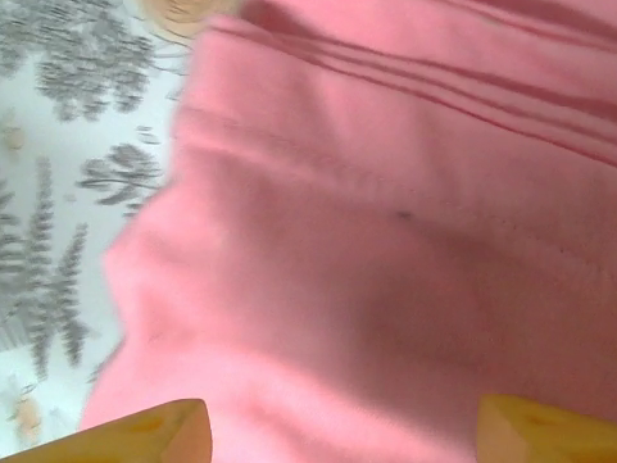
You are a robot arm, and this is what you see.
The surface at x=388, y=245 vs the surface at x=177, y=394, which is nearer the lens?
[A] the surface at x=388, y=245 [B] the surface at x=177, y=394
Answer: A
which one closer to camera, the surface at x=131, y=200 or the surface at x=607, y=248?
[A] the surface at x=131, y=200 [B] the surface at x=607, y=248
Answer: B
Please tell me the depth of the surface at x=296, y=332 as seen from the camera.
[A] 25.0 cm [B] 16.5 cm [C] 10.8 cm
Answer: C
